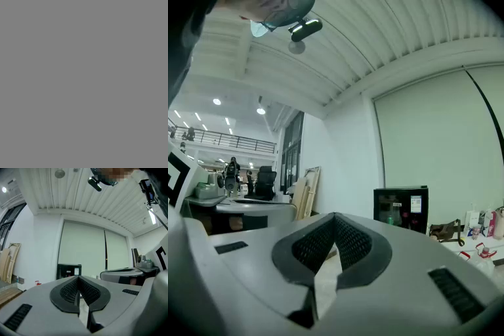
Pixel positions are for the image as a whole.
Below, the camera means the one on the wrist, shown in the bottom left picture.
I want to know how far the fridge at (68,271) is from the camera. Around 2.3 feet
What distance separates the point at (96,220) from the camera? Around 5.8 feet
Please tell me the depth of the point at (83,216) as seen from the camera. Around 5.0 feet
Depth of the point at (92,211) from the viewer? Around 5.0 feet
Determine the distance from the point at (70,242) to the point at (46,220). Around 3.7 feet
